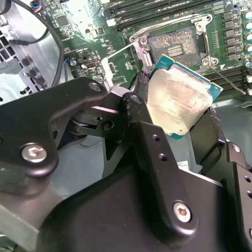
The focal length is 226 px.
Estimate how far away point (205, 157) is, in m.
0.131
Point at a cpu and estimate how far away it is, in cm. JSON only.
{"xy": [180, 93], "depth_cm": 14.0}
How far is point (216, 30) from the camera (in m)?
0.271
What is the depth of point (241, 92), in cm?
31.2
